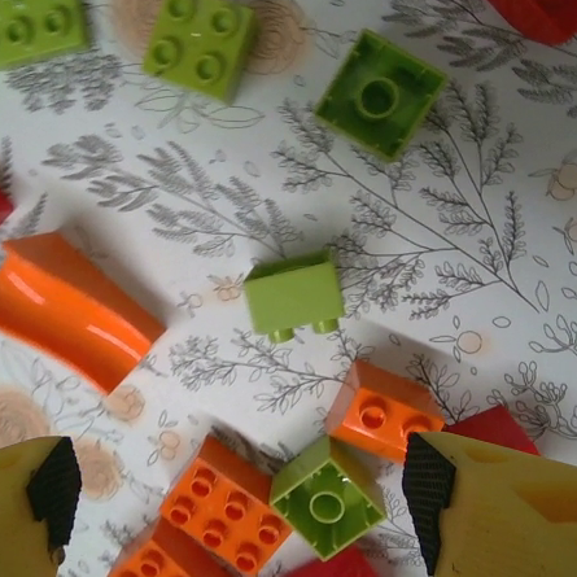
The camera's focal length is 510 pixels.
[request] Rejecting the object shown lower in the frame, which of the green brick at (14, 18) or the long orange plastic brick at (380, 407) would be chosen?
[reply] The green brick
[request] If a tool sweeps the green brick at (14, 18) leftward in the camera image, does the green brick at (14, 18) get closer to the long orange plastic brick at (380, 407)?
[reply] No
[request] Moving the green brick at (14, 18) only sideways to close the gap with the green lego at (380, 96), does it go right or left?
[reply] Right
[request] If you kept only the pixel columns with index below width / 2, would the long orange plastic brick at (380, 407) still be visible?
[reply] No
